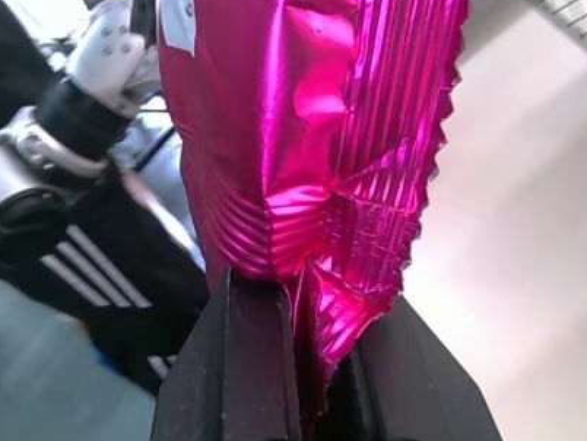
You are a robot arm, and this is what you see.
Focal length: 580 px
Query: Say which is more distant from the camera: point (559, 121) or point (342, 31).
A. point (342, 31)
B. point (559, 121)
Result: B
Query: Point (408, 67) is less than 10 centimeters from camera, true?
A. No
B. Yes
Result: B
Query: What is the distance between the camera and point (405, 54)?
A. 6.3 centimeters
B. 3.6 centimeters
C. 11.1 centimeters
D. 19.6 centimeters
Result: A
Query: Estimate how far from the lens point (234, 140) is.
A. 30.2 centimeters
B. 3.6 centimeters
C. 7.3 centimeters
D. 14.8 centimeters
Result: C
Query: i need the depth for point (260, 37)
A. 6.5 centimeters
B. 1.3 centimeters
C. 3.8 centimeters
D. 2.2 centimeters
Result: A
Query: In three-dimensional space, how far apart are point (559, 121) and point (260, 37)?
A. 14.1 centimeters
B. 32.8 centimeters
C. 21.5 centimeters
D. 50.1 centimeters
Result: B
